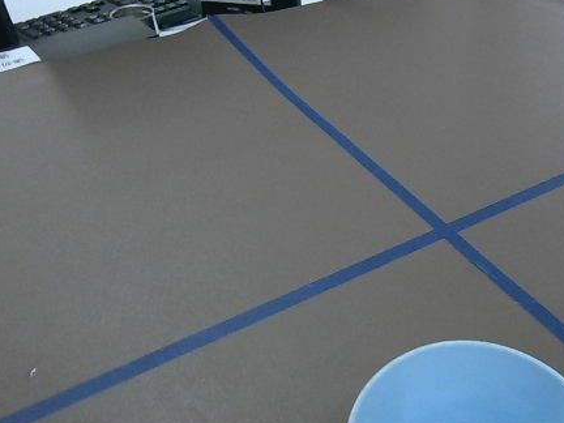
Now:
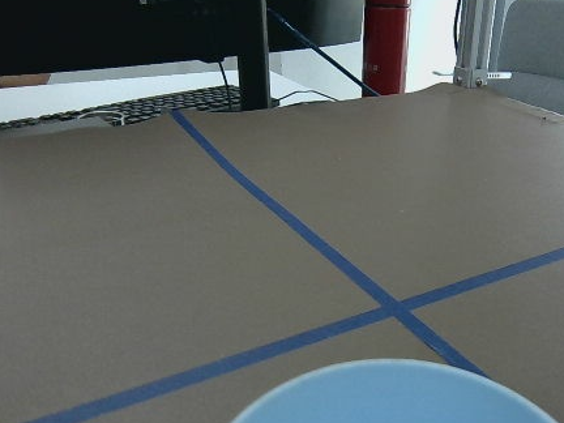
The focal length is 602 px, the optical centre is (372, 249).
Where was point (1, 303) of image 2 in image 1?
[122, 238]
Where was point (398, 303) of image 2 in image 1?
[447, 225]
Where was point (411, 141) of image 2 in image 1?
[445, 41]
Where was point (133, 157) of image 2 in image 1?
[187, 74]
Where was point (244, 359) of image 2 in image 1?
[330, 282]
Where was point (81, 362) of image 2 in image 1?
[203, 289]
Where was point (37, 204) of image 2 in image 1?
[117, 134]
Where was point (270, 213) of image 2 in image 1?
[325, 135]
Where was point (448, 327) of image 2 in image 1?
[491, 246]
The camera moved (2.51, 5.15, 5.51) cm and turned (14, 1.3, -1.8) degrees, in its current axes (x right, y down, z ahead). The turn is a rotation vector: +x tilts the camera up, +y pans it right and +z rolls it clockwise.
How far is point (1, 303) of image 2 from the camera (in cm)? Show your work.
In image 1: (122, 238)
Lens distortion: small
Without the rotation = (122, 238) rotated by (-14, -1.3, 1.8) degrees = (98, 380)
Disparity in x = 98 - 1 = 97 px
Pixels from centre = 98 - 372 = -274 px
Depth = (focal length × move right - pixels from centre × move ahead) / disparity = (602 × 2.51 - (-274) × 5.51) / 97 = (1511.02 - (-1509.74)) / 97 = 3020.76 / 97 = 31.1 cm
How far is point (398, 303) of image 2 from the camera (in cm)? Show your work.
In image 1: (447, 225)
Lens distortion: small
Without the rotation = (447, 225) rotated by (-14, -1.3, 1.8) degrees = (433, 376)
Disparity in y = 376 - 303 = 73 px
Pixels from centre = 376 - 249 = 127 px
Depth = (focal length × move down - pixels from centre × move ahead) / disparity = (602 × 5.15 - 127 × 5.51) / 73 = (3100.3 - 699.77) / 73 = 2400.53 / 73 = 32.9 cm
